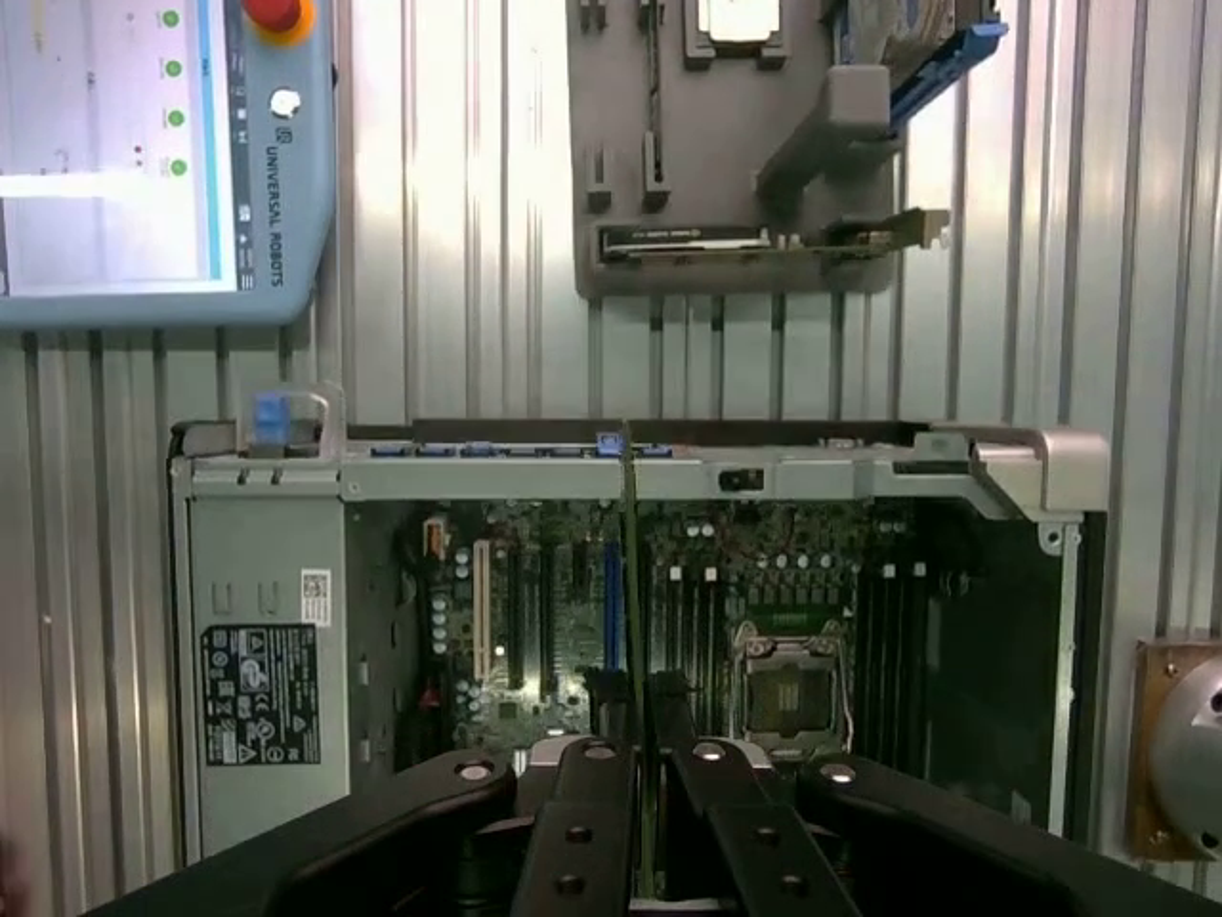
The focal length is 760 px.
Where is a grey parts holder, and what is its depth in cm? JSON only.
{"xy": [732, 153], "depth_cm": 47.2}
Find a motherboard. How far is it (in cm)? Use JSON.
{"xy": [516, 583], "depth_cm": 47.2}
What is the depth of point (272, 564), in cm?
32.3
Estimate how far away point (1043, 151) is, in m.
0.49
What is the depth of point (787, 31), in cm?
45.9
